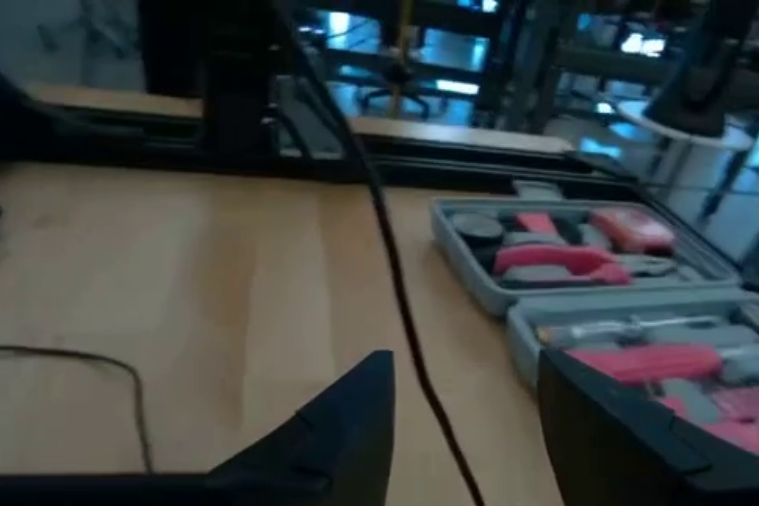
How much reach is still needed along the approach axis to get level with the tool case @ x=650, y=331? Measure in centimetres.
16.8 cm
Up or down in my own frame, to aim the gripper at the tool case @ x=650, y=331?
down
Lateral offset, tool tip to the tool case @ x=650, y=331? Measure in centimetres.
right 12.2 cm
